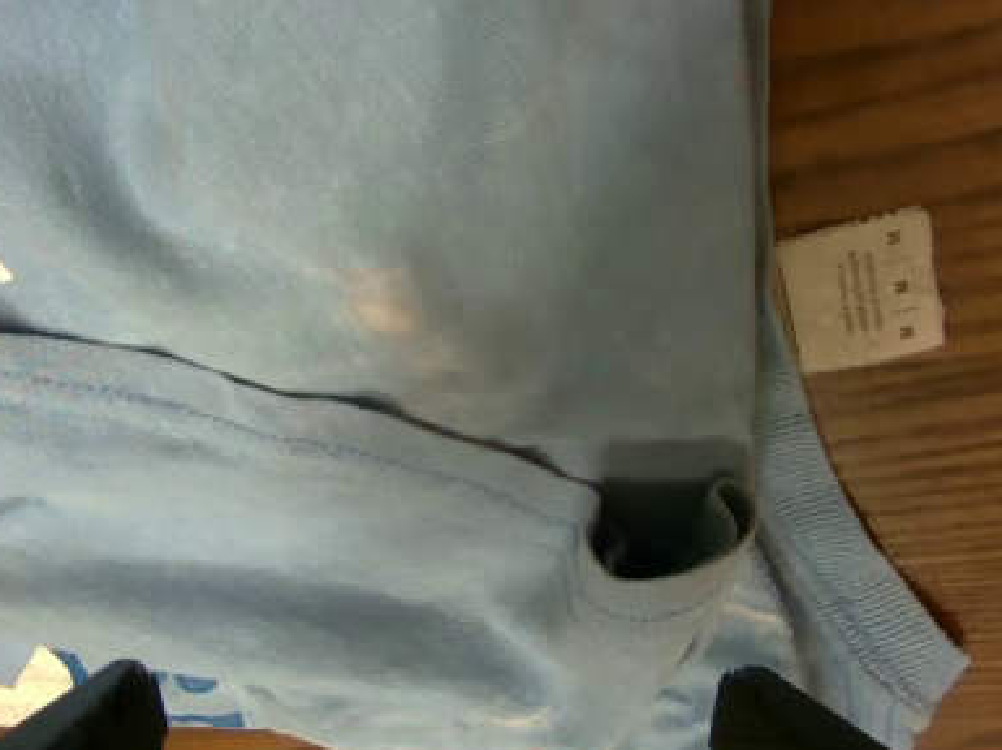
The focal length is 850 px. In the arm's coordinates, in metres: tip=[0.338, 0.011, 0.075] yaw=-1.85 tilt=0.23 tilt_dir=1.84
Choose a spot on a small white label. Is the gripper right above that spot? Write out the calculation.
Small white label: at (854, 269)
Going straight down, the gripper lands at: (509, 407)
Offset right in the picture ≈ 0.055 m
Offset up in the picture ≈ 0.025 m
Picture right, in the arm's axes = (cos(yaw), sin(yaw)) = (cos(-1.85), sin(-1.85)) = (-0.276, -0.961)
Picture up, in the arm's axes = (-sin(yaw), cos(yaw)) = (0.961, -0.276)
Move = offset right × picture right + offset up × picture up = 0.055 × (-0.276, -0.961) + 0.025 × (0.961, -0.276) = (0.009, -0.060) m
Goal = tip + move = (0.338, 0.011) + (0.009, -0.060) = (0.347, -0.049) m
Distance to move = √(0.009² + (-0.060)²) = 0.061 m
Lined up (within 0.02 m)? 0.061 ≥ 0.02, so no
